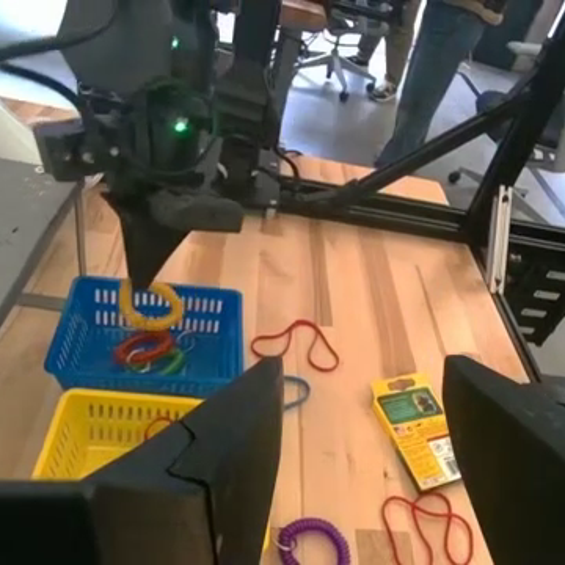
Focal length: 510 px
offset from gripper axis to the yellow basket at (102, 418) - left by 7.1in / down by 6.7in
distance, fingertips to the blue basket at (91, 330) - 17.1in
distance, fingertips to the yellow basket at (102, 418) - 13.4in
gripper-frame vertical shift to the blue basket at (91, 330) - down by 5.8in
